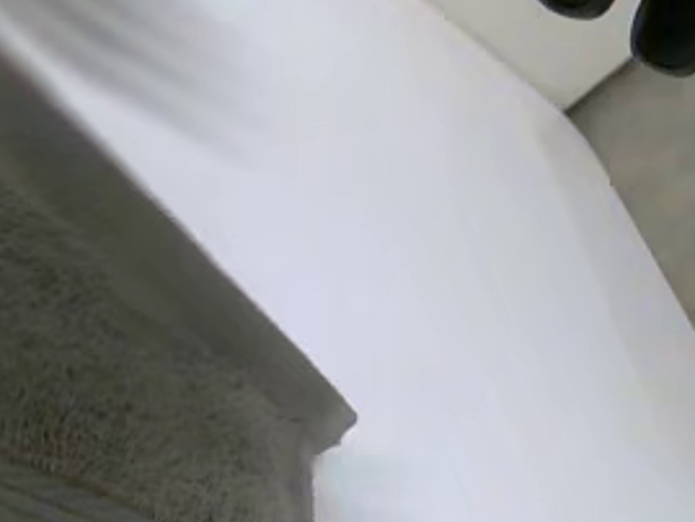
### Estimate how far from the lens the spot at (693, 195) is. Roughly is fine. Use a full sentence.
Along the camera's viewing axis, the spot at (693, 195) is 31 inches out.

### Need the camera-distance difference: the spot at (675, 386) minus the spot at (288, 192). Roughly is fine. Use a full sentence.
Along the depth axis, the spot at (675, 386) lies beyond the spot at (288, 192) by 9 inches.

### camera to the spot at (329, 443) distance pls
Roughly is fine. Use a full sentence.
The spot at (329, 443) appears at a camera distance of 11 inches.

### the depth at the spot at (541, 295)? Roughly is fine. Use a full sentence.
Judging by eye, the spot at (541, 295) is 21 inches from the camera.

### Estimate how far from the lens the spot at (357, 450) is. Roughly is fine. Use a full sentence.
From the viewpoint of this photo, the spot at (357, 450) is 12 inches away.

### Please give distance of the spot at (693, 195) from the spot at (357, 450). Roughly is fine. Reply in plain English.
Straight-line distance, the spot at (693, 195) to the spot at (357, 450): 22 inches.

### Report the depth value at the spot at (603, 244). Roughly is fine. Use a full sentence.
Along the camera's viewing axis, the spot at (603, 244) is 27 inches out.

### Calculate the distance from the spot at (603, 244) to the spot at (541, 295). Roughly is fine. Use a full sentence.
A straight line from the spot at (603, 244) to the spot at (541, 295) would be 7 inches long.

